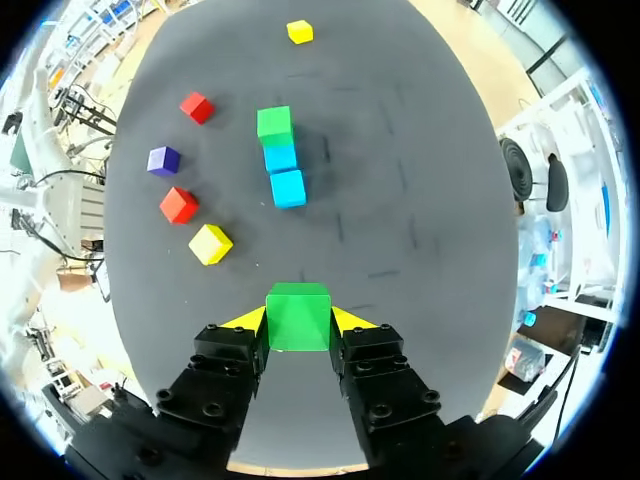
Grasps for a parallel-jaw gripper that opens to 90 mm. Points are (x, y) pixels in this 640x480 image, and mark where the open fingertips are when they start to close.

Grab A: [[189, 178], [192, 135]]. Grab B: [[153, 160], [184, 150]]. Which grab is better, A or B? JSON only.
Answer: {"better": "B", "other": "misses"}

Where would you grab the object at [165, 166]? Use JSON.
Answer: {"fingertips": [[160, 183], [173, 145]]}

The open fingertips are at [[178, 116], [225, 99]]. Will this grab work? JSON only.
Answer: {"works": true}

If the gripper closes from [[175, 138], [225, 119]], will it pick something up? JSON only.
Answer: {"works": false, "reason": "slips"}

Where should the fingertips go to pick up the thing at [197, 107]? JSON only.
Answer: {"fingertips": [[187, 127], [210, 96]]}

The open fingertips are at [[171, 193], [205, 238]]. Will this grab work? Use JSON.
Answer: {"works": false, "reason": "blocked"}

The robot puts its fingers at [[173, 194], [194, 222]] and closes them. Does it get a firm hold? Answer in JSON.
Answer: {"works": true}

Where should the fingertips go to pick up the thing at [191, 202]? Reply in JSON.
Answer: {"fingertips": [[173, 184], [198, 227]]}

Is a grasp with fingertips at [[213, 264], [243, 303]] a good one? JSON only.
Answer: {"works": false, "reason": "finger_hits_object"}

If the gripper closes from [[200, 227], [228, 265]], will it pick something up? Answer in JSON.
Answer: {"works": true}

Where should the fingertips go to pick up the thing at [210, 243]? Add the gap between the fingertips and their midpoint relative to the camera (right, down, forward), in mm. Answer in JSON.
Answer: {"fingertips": [[191, 224], [241, 266]], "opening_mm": 80, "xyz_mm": [-101, 13, 219]}

